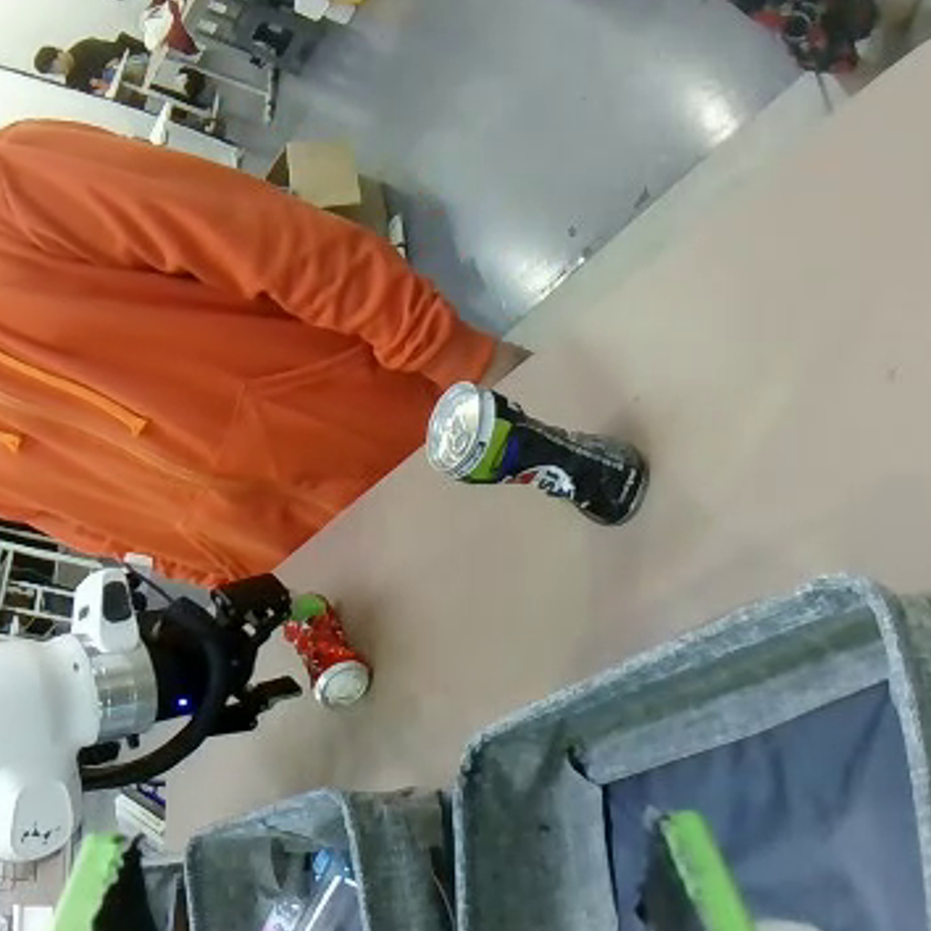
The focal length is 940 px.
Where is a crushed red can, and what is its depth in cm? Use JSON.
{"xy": [337, 671], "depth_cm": 81.5}
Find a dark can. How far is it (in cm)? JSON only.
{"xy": [485, 440], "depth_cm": 51.7}
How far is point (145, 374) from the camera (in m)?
0.905
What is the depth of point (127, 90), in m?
5.159
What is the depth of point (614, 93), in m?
2.182
